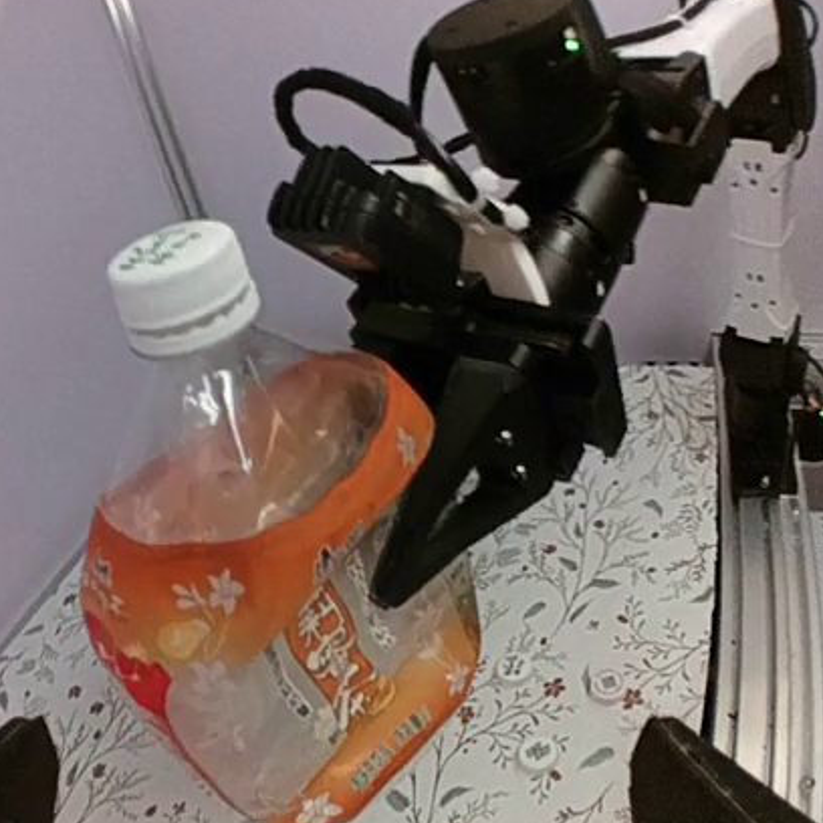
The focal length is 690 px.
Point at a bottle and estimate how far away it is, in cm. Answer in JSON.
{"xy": [269, 460], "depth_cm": 15.9}
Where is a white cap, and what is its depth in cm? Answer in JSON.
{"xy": [182, 285], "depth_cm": 14.1}
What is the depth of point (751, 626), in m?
0.477
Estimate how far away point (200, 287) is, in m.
0.143
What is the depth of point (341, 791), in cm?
19.4
